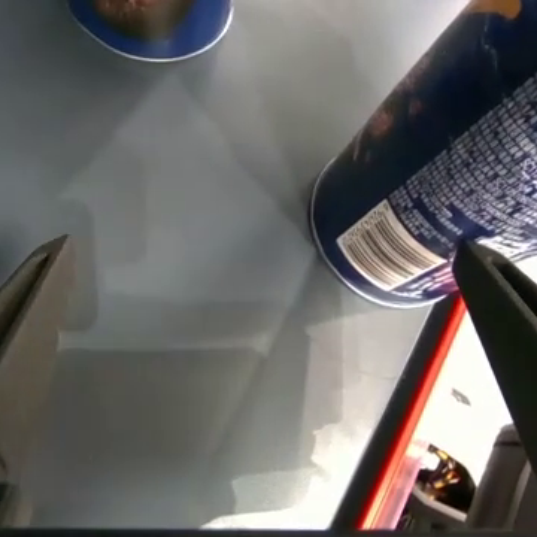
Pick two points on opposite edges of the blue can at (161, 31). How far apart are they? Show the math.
Physical size ≈ 5.4 cm
Edge pixels: (85, 31), (225, 31)
Apparent size = 225 − 85 = 140 px
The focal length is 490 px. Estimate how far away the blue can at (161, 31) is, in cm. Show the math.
Depth = focal length × physical size / apparent size = 490 × 5.4 / 140 = 18.9 cm
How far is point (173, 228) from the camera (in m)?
0.169
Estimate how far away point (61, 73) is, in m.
0.179
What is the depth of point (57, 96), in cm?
17.6
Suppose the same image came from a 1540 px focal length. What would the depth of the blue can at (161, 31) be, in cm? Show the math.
Depth = focal length × physical size / apparent size = 1540 × 5.4 / 140 = 59.4 cm
